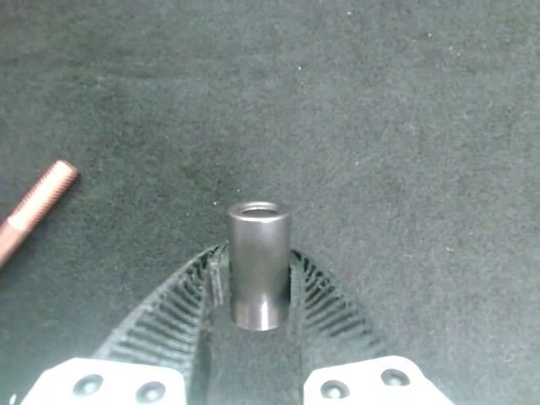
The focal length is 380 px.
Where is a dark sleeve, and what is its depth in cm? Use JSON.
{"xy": [260, 228], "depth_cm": 10.7}
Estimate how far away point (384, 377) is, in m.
0.078
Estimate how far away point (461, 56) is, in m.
0.155
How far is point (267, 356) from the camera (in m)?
0.158
